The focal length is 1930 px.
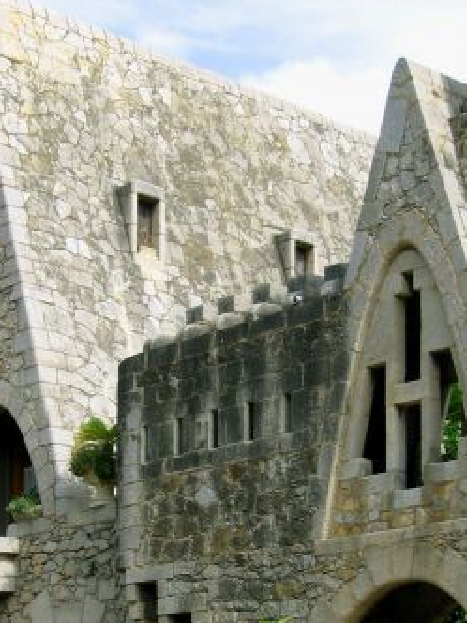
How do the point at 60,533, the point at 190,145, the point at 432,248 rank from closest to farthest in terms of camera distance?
1. the point at 432,248
2. the point at 60,533
3. the point at 190,145

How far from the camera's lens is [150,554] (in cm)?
1894

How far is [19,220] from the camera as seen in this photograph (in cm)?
2227

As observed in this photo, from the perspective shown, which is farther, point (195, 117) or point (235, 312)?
point (195, 117)

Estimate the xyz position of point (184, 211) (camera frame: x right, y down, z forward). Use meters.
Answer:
(-0.62, -1.28, 24.62)

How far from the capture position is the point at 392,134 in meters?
17.4

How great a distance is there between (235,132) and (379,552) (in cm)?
1094

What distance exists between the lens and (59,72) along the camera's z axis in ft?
78.3

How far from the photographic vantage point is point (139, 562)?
750 inches

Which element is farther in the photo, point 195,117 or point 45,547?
point 195,117

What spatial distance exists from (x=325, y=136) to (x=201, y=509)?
1092cm

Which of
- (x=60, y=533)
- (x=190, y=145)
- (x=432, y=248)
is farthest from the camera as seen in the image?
(x=190, y=145)

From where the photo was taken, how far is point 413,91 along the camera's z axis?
56.4 feet

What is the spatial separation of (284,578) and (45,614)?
4.25m

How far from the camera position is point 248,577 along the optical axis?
58.5 feet

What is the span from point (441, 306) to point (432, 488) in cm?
157

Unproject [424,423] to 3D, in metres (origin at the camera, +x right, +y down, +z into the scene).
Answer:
(1.64, 0.96, 16.52)

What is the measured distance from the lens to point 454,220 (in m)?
16.5

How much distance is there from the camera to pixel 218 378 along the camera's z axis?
18489 mm

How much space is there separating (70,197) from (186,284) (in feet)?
6.55

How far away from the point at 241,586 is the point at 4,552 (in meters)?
4.26

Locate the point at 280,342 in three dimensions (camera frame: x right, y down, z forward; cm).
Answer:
(44, 29, 1798)

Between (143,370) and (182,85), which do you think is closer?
(143,370)
